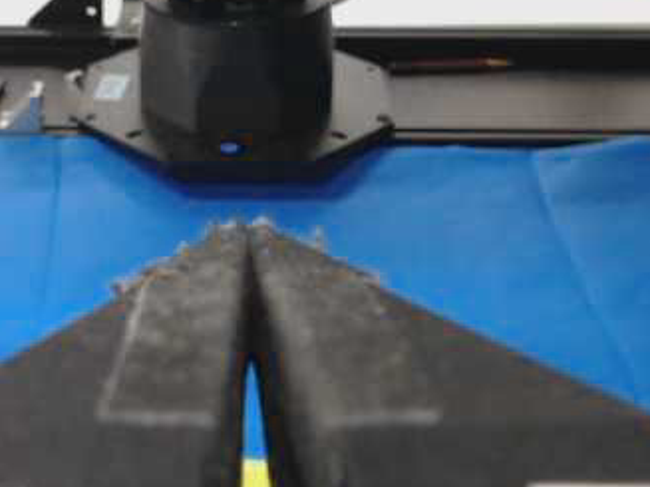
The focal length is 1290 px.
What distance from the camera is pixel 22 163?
0.77 metres

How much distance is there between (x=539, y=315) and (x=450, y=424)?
1.928ft

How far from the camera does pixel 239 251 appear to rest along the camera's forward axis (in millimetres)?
144

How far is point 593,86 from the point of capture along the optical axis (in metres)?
0.91

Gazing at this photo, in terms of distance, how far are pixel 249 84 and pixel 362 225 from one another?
105mm

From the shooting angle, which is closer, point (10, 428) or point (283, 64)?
point (10, 428)

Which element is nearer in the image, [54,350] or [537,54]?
[54,350]

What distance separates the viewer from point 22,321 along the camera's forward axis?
64.5cm

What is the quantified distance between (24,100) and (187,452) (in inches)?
29.31

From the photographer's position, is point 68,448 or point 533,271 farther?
point 533,271

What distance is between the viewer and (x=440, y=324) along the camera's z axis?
115mm

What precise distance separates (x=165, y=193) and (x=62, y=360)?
65.1 centimetres

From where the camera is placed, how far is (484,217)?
745mm

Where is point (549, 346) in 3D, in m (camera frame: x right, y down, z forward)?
(0.109, 0.050, 0.645)

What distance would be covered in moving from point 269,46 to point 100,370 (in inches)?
25.33

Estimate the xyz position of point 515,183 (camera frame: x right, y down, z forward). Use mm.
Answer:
(113, -36, 781)

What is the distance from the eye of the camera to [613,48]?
0.93m

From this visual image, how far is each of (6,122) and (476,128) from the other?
29.9 cm

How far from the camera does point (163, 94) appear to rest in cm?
76.4

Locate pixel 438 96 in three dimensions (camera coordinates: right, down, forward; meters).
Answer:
(0.076, -0.099, 0.877)

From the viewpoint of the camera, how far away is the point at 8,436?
0.09m
